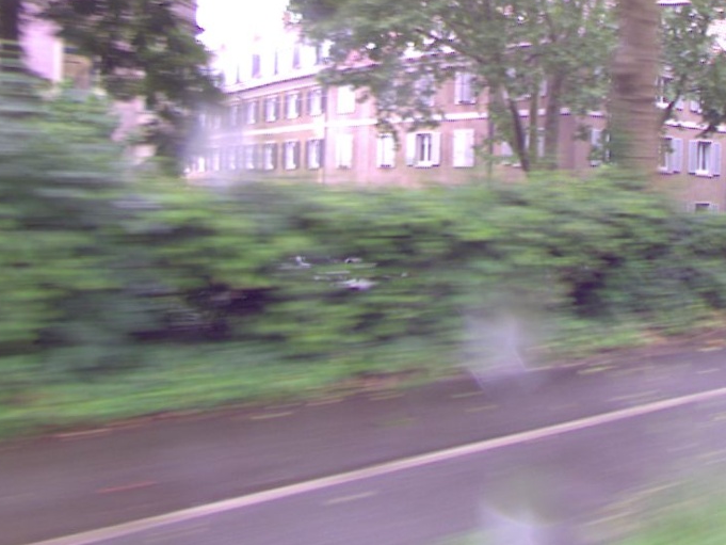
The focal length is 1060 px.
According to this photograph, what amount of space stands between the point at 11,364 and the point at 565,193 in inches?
189

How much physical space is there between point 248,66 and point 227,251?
69487 mm

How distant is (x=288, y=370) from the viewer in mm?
6981

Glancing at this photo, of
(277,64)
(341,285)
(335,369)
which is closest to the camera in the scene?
(335,369)

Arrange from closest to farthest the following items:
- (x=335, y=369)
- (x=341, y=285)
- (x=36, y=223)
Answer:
(x=36, y=223), (x=335, y=369), (x=341, y=285)

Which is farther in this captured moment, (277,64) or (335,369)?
(277,64)

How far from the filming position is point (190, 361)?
686 cm

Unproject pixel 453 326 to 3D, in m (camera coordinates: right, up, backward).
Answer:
(0.68, -0.38, -7.77)

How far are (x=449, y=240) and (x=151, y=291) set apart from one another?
2083 millimetres

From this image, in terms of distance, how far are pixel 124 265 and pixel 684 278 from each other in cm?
552

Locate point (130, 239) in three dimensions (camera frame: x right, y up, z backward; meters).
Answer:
(-1.33, 0.19, -6.38)

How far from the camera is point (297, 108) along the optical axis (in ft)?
211

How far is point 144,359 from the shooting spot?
6.69 meters

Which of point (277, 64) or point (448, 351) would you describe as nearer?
point (448, 351)

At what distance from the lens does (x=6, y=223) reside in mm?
6191

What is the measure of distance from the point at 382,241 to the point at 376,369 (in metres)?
0.84

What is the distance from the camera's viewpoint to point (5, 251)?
19.6 ft

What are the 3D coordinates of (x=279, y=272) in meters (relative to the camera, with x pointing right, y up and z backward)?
(-0.52, 0.00, -7.02)

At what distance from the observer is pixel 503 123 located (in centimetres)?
3682

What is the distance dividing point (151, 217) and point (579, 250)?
384 cm

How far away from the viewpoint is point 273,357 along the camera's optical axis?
7028 millimetres

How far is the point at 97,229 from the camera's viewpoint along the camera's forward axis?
6265 millimetres

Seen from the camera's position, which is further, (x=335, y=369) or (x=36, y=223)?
(x=335, y=369)
